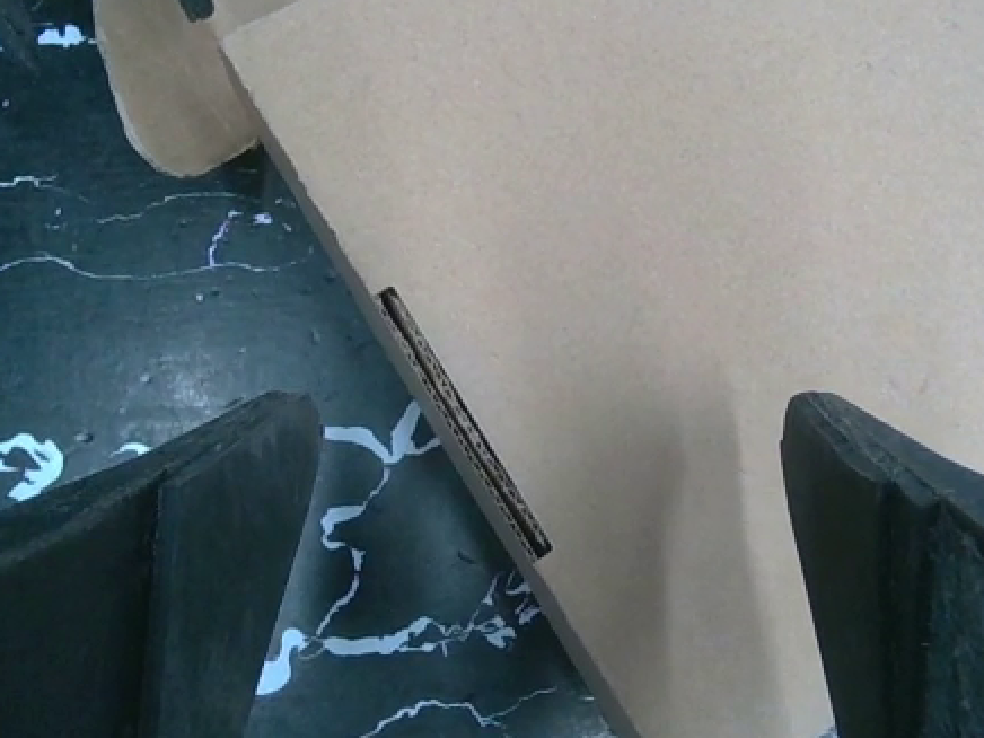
Q: Forward distance along the gripper's axis, fingertips to the paper box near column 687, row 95 (inches)?
A: 2.9 inches
Q: What lateral correction lines the TCP up with the paper box (inches)?
A: right 1.2 inches
